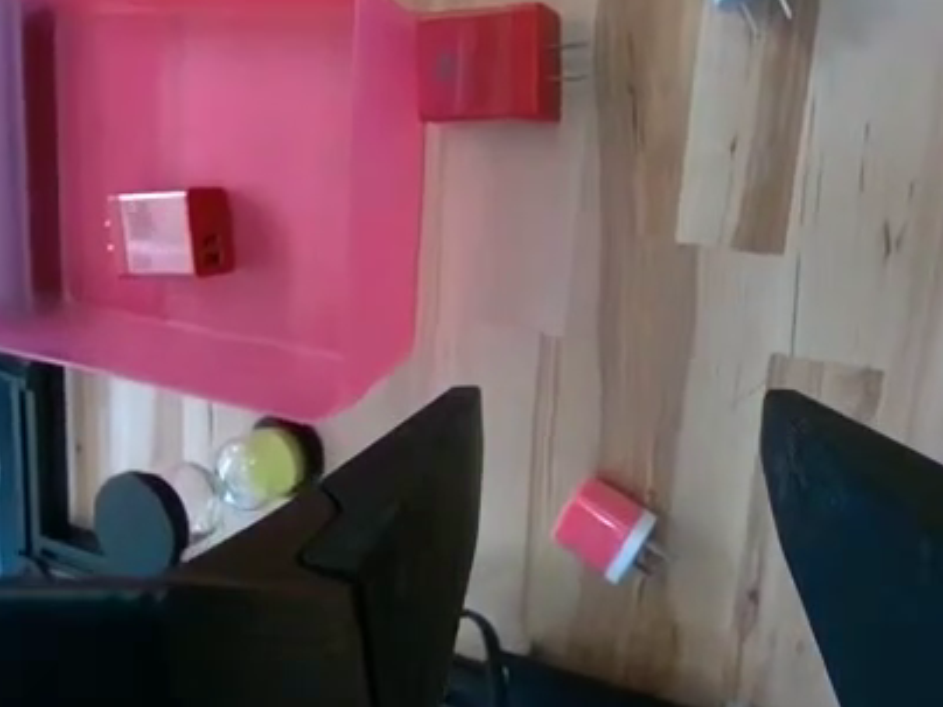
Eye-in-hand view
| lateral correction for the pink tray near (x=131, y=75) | left |
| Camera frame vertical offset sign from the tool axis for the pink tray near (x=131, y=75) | up |
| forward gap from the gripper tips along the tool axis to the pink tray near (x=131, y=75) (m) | 0.33 |
